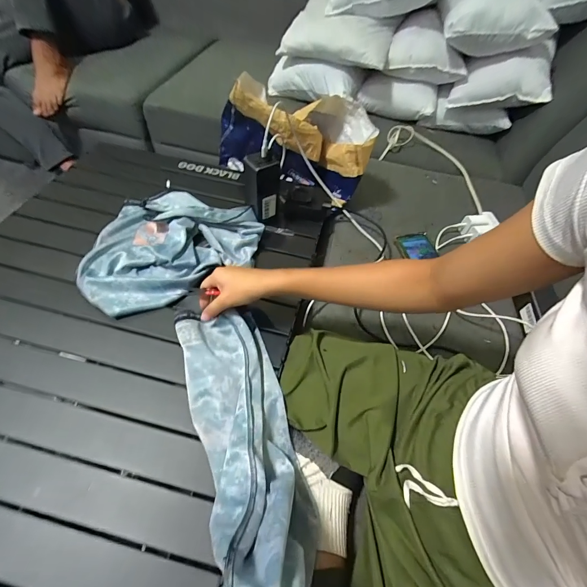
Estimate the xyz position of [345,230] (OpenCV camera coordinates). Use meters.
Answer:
(0.118, -0.145, 0.723)

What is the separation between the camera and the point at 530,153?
33.00 inches

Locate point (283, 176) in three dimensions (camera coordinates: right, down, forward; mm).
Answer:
(-25, -279, 753)

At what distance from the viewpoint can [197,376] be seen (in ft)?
1.436

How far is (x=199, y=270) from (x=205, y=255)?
0.042 meters

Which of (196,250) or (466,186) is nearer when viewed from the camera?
(196,250)

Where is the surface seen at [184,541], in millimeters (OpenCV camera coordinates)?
(-120, 274, 349)

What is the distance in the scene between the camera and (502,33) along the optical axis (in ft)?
2.579

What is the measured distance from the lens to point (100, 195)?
0.691 m

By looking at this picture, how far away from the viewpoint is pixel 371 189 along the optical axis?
77.1 centimetres

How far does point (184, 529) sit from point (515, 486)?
33.8 cm

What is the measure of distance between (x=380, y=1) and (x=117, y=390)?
1131mm

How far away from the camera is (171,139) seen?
1131mm

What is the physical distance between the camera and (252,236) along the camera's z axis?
1.957 ft

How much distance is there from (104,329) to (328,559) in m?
0.434

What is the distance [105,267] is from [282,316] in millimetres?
310

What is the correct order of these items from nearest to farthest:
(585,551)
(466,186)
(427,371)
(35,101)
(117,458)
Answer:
1. (585,551)
2. (117,458)
3. (427,371)
4. (466,186)
5. (35,101)

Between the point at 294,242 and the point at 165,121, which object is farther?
the point at 165,121

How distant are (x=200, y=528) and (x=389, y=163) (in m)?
0.966

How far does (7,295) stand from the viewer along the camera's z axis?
1.692 ft

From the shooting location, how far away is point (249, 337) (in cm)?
46.9

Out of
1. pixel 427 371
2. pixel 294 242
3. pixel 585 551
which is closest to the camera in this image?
pixel 585 551

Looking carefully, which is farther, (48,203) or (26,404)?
(48,203)
